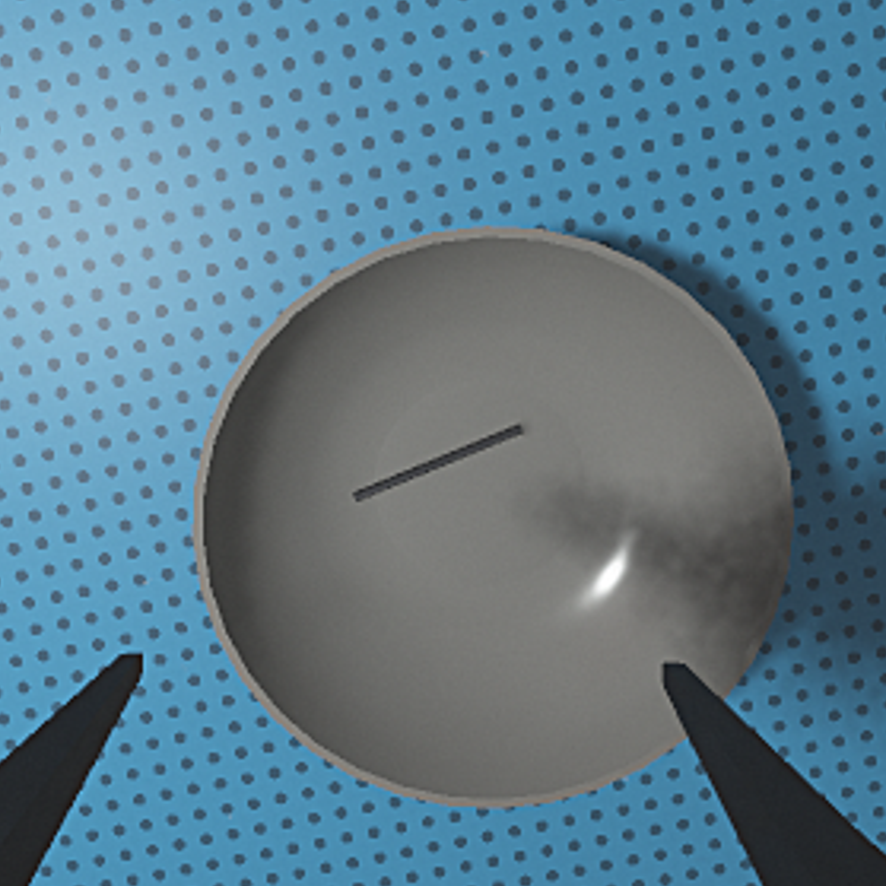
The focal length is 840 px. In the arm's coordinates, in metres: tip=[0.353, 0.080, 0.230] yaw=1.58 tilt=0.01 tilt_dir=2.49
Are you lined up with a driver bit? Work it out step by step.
Driver bit: at (439, 462)
Where the gripper would land: (404, 450)
Gap right in the image: about 0.012 m
Gap up in the image: about -0.003 m
Image right, in the arm's axes = (cos(yaw), sin(yaw)) = (cos(1.58), sin(1.58)) = (-0.009, 1.000)
Image up, in the arm's axes = (-sin(yaw), cos(yaw)) = (-1.000, -0.009)
Move = gap right * image right + gap up * image up = 0.012 * (-0.009, 1.000) + (-0.003) * (-1.000, -0.009) = (0.003, 0.012) m
New position = tip + move = (0.353, 0.080) + (0.003, 0.012) = (0.356, 0.092) m
Length of the move = sqrt(0.003^2 + 0.012^2) = 0.012 m
Lined up (within 0.02 m)? 0.012 < 0.02, so yes
